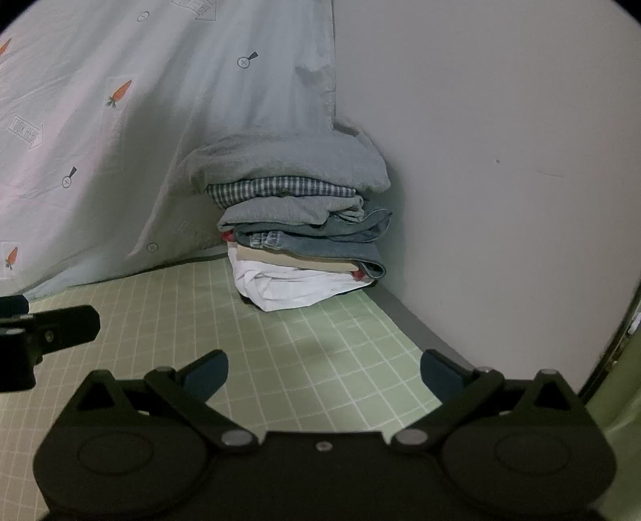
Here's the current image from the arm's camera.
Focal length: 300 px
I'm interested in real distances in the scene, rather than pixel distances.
What's the as-the-crow-flies distance from point column 90, row 194 to point column 266, row 123? approximately 42.3 centimeters
Estimate the distance between the camera and the wall at column 500, row 160. approximately 27.1 centimeters
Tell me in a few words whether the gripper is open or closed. The gripper is open.
Which is closer to where the photo was taken from, point column 143, row 361 or point column 327, row 424? point column 327, row 424
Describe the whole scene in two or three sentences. A stack of folded clothes or fabrics sits on a pale green surface with a grid of light lines, in a corner beside a plain light-coloured wall. Behind it hangs a white cloth printed with small carrots and other little pictures. Dark gripper parts fill the bottom of the view.
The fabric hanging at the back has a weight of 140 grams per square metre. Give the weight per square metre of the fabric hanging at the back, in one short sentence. The hanging fabric weighs 140 grams per square metre.
how far away is point column 110, row 283 from the wall at column 500, row 160 approximately 79.4 centimeters
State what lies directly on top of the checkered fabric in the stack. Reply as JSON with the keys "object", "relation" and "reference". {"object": "folded gray cloth", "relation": "on", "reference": "checkered fabric"}
